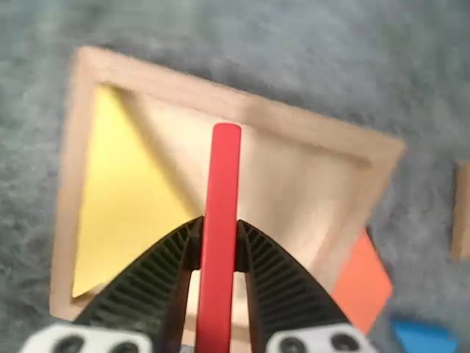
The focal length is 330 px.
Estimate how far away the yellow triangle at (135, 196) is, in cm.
14.1
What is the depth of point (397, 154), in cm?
12.7
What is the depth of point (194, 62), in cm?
12.6
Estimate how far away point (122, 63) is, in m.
0.121
